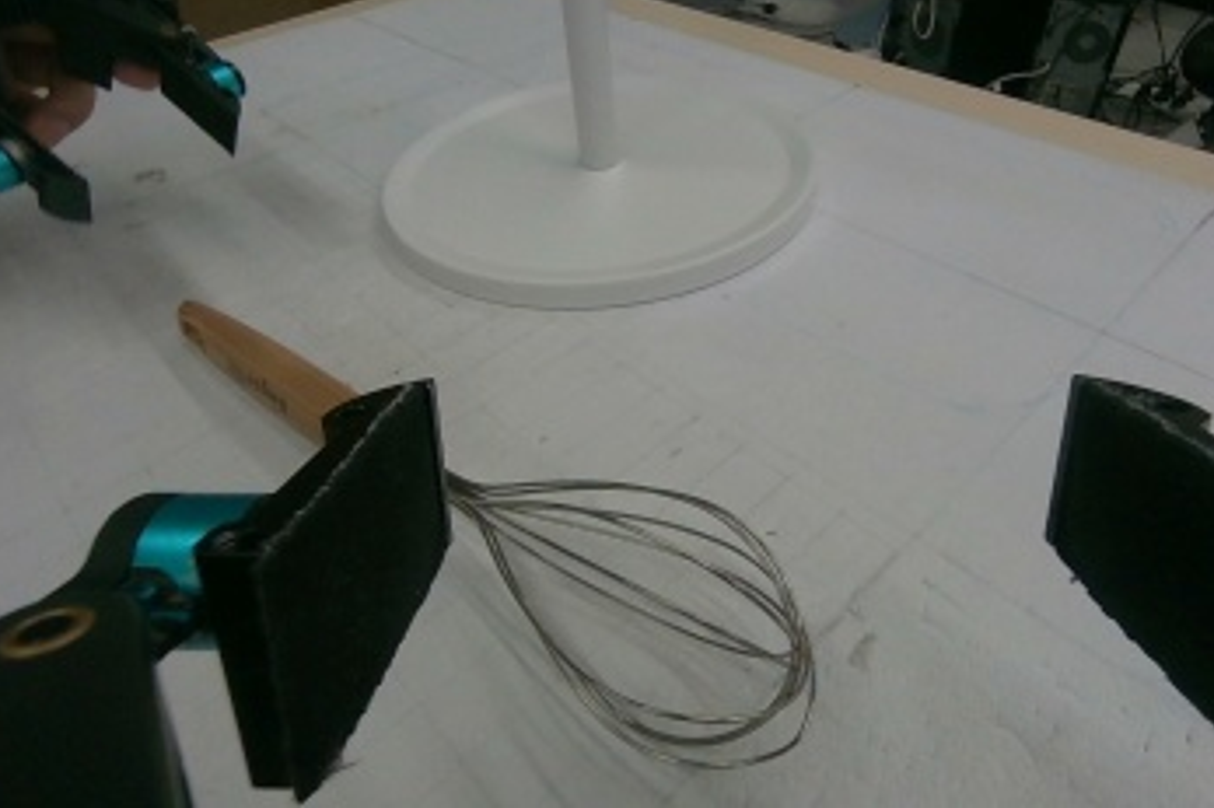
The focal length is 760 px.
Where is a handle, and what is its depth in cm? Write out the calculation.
Position in the image: (257, 372)
Opposite edges: (242, 387), (273, 340)
Apparent size = √((273 − 242)² + (387 − 340)²) = 56 px
Real size ≈ 1.9 cm
Distance = focal length × real size / apparent size = 760 × 1.9 / 56 = 25.8 cm
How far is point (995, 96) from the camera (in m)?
0.437
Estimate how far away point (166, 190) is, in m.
0.395
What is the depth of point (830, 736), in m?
0.176
